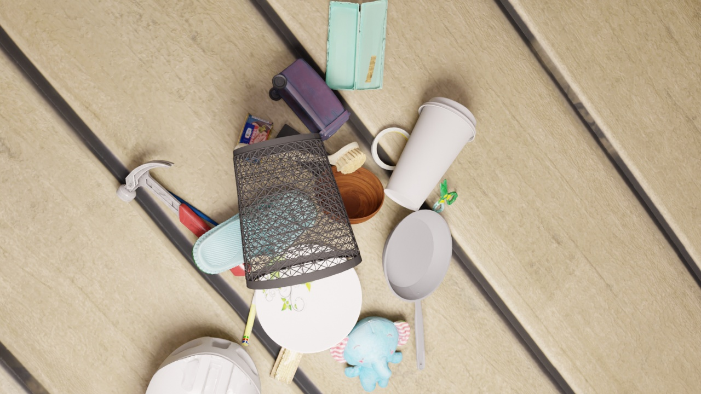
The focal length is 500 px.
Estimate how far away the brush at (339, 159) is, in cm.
103.4
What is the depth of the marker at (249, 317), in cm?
109.6
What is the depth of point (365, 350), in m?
1.03
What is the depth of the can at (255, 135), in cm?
105.6
